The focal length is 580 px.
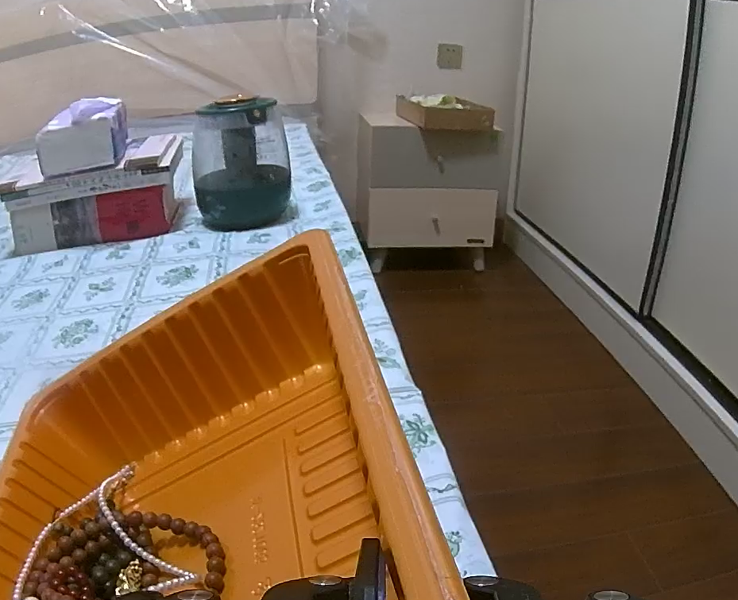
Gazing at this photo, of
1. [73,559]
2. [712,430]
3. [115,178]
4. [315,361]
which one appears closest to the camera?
[73,559]

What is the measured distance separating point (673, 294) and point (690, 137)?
364 mm

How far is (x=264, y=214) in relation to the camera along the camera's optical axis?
0.72m

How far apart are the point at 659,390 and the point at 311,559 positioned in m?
1.24

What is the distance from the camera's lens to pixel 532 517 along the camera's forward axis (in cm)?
96.3

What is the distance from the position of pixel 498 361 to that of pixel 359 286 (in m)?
0.93

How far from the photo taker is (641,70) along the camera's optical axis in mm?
1262

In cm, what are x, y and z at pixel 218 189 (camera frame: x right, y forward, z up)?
(-18.1, 70.0, 13.7)

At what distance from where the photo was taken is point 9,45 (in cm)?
156.1

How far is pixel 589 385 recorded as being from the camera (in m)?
1.32

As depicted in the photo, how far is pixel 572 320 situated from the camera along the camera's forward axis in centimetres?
161.4

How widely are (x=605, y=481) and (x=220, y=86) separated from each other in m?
1.52

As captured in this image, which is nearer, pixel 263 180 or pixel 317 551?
pixel 317 551

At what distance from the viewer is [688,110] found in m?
1.12

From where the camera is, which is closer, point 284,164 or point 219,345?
point 219,345

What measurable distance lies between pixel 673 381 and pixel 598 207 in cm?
56.0

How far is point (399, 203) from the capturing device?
174.5cm

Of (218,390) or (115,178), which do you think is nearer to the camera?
(218,390)

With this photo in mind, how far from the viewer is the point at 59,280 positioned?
0.60 m

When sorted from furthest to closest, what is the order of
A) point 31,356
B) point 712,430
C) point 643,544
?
point 712,430, point 643,544, point 31,356

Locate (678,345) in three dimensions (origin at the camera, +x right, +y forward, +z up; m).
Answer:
(0.703, 1.227, -0.080)

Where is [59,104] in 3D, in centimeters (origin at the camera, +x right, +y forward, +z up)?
(-97.8, 165.3, 66.4)

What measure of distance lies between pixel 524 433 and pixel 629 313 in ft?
1.53
